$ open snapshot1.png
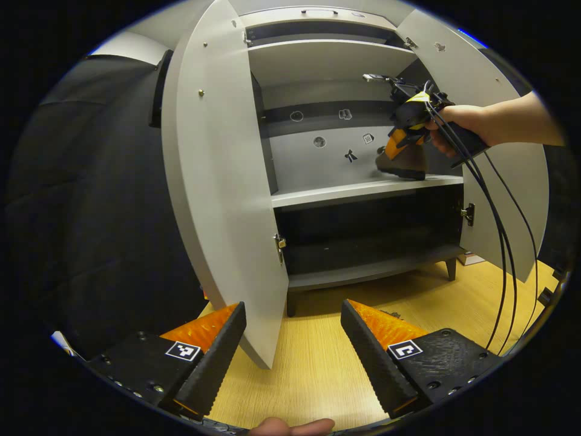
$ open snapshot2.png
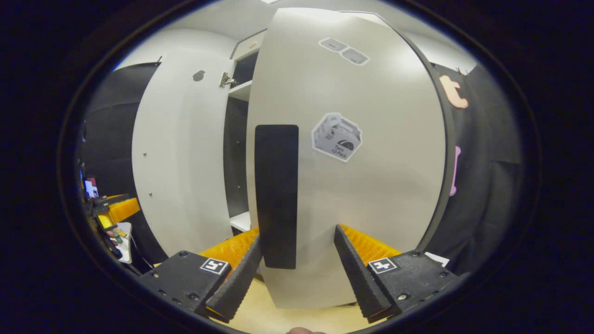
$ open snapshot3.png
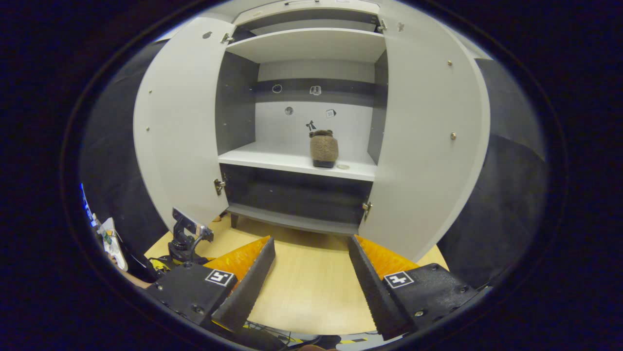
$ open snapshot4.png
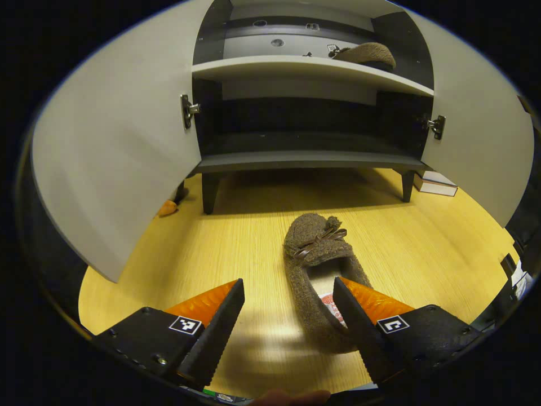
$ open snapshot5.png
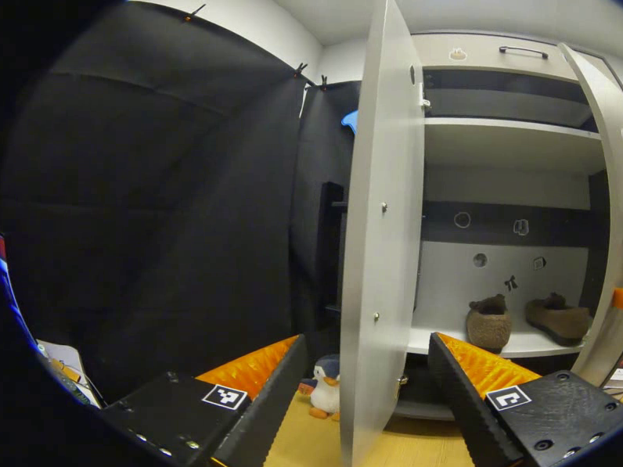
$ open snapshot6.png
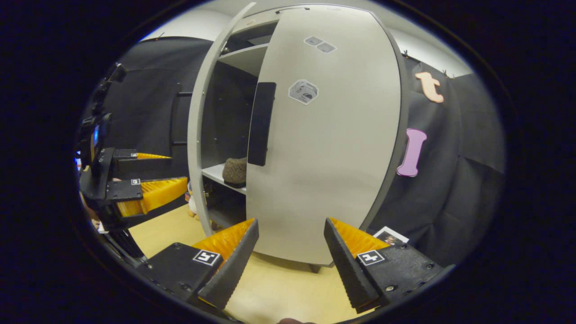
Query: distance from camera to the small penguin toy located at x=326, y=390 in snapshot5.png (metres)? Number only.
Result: 0.570
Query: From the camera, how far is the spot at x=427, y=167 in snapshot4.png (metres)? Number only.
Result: 0.258
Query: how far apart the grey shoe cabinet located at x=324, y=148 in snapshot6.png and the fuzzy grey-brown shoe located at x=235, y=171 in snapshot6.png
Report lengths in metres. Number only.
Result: 0.233
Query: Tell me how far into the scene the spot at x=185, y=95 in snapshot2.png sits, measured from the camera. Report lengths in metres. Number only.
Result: 0.251
